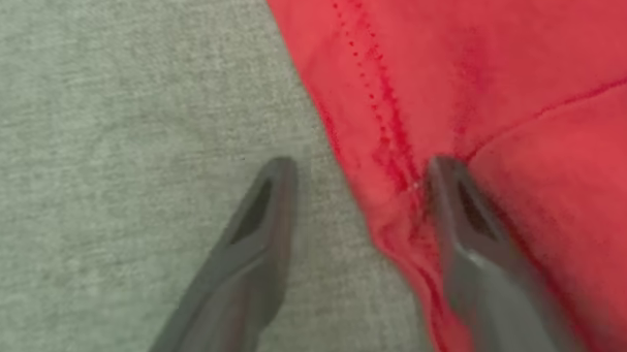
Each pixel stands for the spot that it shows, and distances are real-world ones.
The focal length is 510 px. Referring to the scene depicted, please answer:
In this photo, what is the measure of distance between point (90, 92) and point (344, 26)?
0.055 metres

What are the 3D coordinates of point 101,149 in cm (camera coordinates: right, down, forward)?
(-4.2, -0.5, 10.3)

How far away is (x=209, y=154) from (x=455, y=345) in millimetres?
59

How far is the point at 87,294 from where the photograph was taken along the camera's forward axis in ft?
0.318

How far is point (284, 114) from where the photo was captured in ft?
0.338

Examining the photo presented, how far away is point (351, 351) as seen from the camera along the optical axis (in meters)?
0.093

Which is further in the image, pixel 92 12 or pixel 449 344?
pixel 92 12

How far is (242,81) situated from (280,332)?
0.051m

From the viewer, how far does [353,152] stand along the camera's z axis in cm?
10.2

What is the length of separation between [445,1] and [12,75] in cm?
9.4

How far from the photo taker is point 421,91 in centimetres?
10.4

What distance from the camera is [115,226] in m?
0.099

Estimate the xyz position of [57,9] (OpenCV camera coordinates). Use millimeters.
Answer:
(-56, -37, 111)

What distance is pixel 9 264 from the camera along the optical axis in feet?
0.324

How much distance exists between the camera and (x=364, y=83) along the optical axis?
0.338 ft

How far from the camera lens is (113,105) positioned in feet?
0.343

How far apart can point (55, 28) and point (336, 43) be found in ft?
0.200

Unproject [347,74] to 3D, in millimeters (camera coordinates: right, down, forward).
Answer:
(7, -21, 104)

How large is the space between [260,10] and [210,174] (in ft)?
0.124
